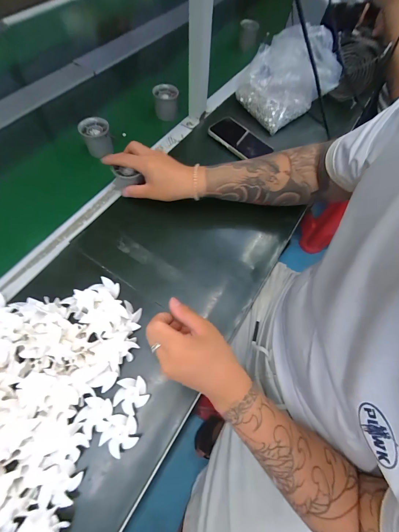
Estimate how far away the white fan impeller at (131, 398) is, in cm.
32.6
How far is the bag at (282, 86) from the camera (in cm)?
58.0
